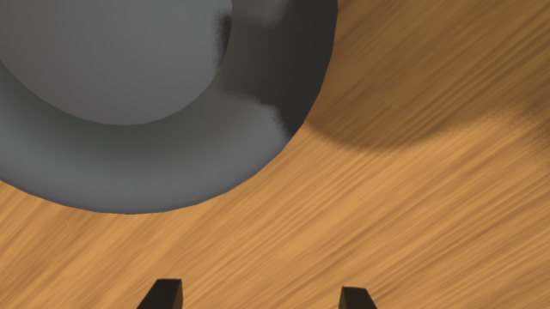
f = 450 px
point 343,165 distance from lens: 0.18 m
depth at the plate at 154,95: 0.17 m
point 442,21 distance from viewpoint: 0.16 m
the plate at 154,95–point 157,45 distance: 0.02 m
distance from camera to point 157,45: 0.16 m
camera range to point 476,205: 0.19 m
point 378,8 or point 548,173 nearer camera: point 378,8
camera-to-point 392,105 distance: 0.17 m
